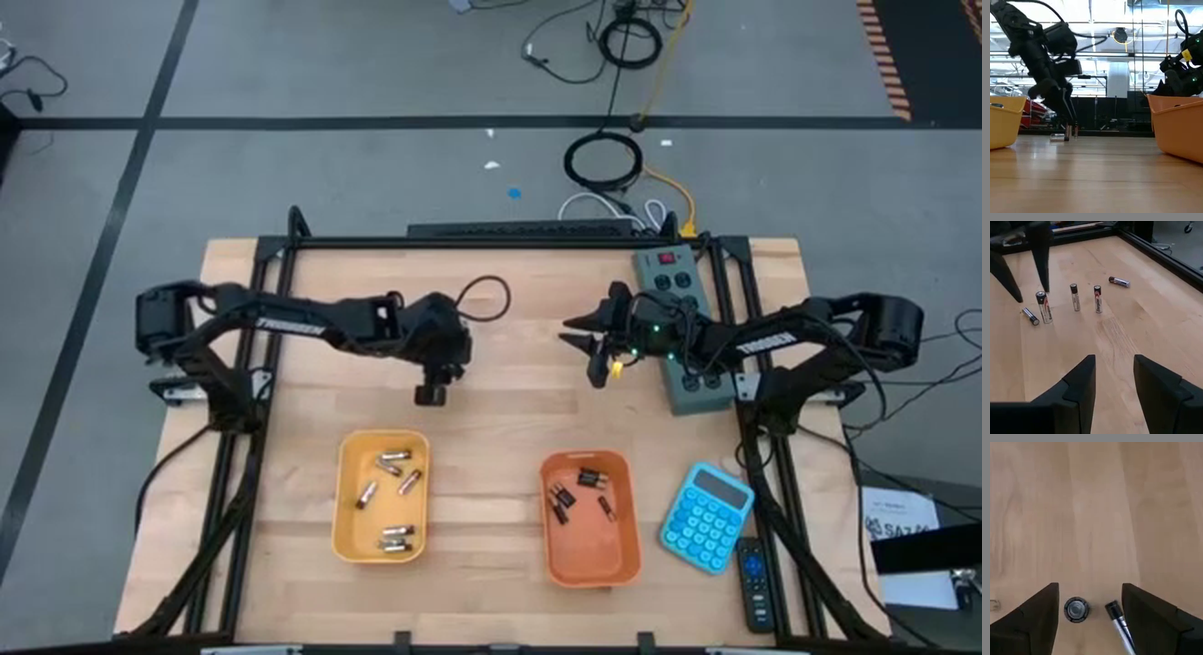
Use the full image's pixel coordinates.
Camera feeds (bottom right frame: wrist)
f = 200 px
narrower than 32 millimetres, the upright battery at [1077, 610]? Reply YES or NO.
YES
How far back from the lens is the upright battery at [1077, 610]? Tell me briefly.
Roughly 109 millimetres.
